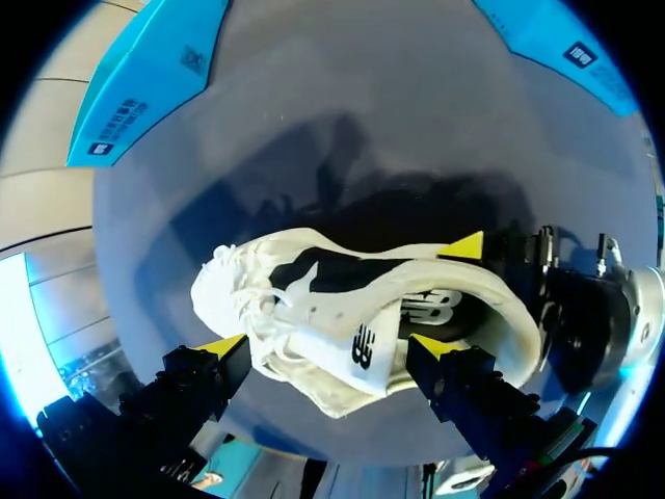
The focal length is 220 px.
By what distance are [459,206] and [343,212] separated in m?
0.107

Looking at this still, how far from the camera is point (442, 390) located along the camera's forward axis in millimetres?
63

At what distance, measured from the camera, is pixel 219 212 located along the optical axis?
0.739ft

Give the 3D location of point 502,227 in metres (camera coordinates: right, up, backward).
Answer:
(0.163, 0.026, -0.161)

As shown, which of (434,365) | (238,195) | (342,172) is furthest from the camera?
(238,195)

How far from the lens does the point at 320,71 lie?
17.1 centimetres

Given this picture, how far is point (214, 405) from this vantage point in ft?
0.199

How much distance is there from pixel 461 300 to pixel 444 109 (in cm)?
17.2

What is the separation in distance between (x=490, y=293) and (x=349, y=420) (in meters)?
0.260

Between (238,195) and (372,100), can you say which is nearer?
(372,100)

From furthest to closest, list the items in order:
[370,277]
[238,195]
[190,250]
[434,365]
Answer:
[190,250] > [238,195] > [370,277] > [434,365]

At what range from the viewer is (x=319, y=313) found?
10.9cm

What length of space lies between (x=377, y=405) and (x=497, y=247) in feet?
0.751

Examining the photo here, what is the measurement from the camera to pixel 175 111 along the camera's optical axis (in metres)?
0.218

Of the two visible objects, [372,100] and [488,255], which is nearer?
[488,255]

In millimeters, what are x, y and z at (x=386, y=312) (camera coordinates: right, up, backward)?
(27, -29, -103)

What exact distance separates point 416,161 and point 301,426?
384mm

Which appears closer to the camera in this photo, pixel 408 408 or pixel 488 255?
pixel 488 255

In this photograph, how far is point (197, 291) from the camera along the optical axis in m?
0.182

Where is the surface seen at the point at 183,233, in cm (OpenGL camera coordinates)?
(-19.7, 2.8, -24.6)

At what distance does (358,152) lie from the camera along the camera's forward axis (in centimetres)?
18.1

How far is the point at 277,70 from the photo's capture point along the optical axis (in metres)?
0.179

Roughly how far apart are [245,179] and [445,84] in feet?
0.756
